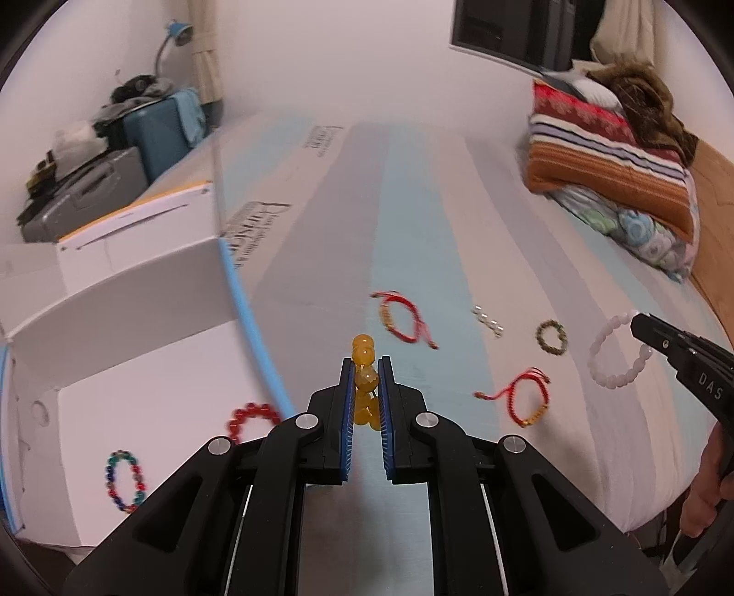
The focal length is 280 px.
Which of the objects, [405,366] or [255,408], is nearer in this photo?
[255,408]

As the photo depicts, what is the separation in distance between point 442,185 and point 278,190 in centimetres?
40.8

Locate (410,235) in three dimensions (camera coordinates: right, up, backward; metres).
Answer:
(0.080, 0.115, -0.483)

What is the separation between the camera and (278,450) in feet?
0.203

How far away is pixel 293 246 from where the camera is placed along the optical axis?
0.433 m

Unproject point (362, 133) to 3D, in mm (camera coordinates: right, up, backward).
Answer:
(-11, 604, -885)

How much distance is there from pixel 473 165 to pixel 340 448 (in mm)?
954

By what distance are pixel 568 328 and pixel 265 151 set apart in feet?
2.945

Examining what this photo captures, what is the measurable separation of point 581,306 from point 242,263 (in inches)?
22.67

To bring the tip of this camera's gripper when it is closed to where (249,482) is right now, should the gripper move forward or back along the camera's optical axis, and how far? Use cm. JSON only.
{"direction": "back", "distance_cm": 7.0}

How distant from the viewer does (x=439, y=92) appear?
0.878 meters

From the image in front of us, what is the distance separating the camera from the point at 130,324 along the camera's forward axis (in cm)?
23.0

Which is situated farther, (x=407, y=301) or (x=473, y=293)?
(x=473, y=293)

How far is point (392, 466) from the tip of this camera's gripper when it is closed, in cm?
6.8

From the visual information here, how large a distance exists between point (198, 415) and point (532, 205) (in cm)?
89.0

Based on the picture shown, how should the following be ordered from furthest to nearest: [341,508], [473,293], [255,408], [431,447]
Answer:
[473,293] → [255,408] → [341,508] → [431,447]

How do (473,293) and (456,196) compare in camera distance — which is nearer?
(473,293)

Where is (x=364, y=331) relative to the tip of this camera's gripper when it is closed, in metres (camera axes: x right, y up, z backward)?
(-0.001, 0.000, -0.194)

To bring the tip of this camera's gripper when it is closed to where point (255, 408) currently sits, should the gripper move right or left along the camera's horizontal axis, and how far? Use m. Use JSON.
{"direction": "left", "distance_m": 0.105}

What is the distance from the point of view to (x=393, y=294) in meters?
0.372

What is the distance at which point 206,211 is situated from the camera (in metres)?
0.411

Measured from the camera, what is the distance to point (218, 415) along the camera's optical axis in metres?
0.236

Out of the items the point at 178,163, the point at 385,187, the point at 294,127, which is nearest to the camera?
the point at 385,187

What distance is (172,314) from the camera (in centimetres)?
25.8

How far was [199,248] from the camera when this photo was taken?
0.762ft

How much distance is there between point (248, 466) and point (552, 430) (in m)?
0.323

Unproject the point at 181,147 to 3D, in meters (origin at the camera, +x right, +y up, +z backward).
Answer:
(-0.694, 0.582, -0.780)
